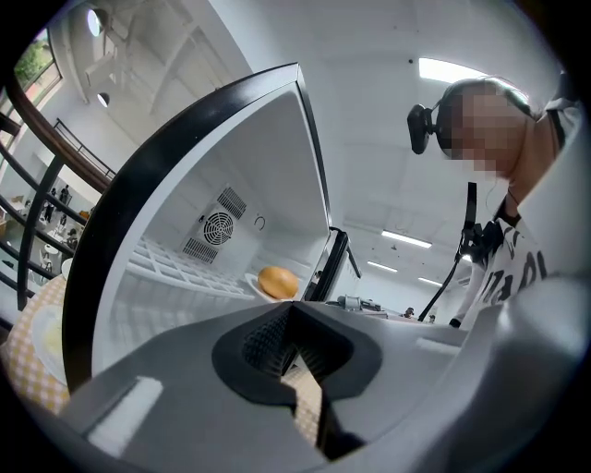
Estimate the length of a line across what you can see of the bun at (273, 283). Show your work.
True span: about 10.2 cm
Endpoints: (256, 283), (298, 283)
Span in pixels = 298 - 256 = 42 px
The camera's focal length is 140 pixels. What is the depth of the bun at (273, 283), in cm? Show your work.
Depth = focal length * true span / span in pixels = 140 * 10.2 / 42 = 34.0 cm
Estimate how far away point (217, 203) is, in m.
0.29
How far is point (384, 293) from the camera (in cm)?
488.1
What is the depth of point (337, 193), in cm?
332.0
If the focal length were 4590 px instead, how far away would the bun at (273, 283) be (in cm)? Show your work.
Depth = focal length * true span / span in pixels = 4590 * 10.2 / 42 = 1114.7 cm
